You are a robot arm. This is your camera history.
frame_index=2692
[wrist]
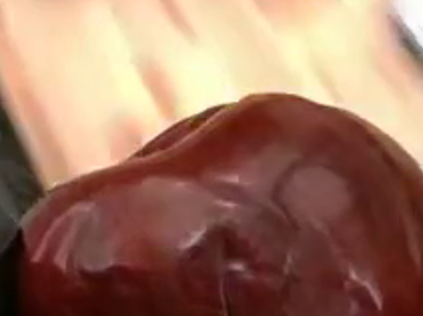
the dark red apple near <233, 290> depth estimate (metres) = 0.09
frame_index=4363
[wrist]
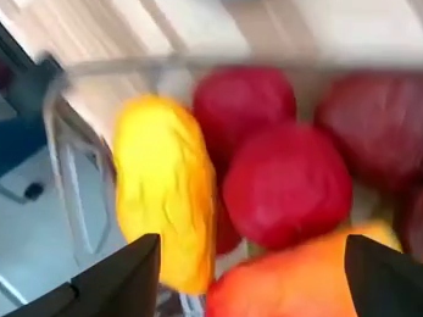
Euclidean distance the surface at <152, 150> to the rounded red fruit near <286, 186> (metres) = 0.07
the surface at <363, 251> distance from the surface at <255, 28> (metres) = 0.20
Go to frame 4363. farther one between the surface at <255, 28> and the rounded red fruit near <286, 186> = surface at <255, 28>
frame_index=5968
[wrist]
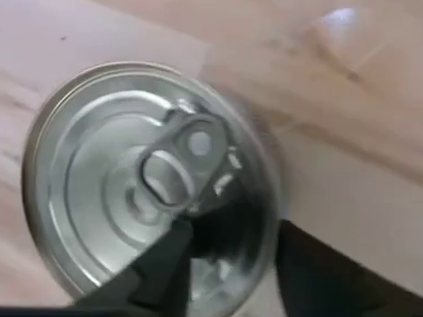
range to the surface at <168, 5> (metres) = 0.14
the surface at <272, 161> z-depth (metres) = 0.13
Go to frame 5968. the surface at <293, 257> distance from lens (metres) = 0.09
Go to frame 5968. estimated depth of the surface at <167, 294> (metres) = 0.06
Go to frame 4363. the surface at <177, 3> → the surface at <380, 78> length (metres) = 0.14
